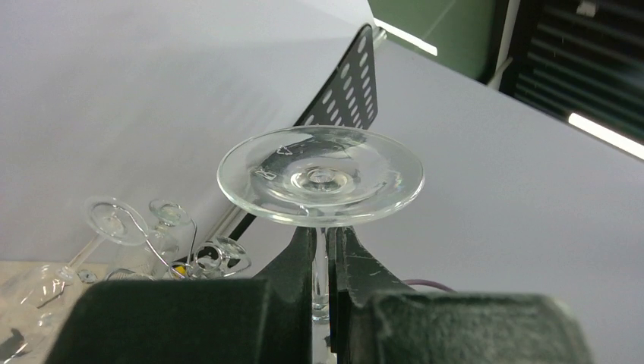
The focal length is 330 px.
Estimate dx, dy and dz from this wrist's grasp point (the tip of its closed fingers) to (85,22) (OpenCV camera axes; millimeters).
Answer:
(-365, -260, 339)

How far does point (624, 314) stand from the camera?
2.009 feet

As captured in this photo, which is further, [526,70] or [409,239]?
[526,70]

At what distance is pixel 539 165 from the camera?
0.730 m

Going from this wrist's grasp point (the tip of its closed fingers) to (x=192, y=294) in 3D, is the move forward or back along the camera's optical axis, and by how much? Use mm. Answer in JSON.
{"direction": "back", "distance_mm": 116}

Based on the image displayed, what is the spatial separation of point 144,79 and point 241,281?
0.684 metres

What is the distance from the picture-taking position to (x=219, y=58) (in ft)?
2.249

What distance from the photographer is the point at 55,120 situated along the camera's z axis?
53.7 cm

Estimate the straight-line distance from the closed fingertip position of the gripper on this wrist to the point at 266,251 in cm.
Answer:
82.2

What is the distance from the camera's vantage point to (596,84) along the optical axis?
7.367 ft

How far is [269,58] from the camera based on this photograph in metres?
0.785

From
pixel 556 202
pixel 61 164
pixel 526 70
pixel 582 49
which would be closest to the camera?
pixel 61 164

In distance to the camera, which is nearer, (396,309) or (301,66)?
(396,309)

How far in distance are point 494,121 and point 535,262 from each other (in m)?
0.337

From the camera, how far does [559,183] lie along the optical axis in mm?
707

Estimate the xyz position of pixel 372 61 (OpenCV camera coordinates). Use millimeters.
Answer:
(71, -191, 518)

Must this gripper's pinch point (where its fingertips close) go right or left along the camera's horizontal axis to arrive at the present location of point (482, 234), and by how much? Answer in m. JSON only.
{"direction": "right", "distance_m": 0.350}

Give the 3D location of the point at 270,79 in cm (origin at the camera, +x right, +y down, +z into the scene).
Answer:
(-14.3, -25.9, 82.4)

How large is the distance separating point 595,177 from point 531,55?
2.179m

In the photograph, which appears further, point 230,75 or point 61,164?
point 230,75

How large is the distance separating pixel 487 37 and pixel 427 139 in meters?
1.991

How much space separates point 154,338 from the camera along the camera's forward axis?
0.030 meters

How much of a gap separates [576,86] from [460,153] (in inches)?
88.02

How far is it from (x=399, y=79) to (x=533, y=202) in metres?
0.465

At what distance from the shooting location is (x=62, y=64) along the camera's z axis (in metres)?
0.499

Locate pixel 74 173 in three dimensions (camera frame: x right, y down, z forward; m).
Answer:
(-0.477, -0.017, 0.610)

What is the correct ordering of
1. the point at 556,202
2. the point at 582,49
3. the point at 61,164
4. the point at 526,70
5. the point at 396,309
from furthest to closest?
the point at 526,70
the point at 582,49
the point at 556,202
the point at 61,164
the point at 396,309
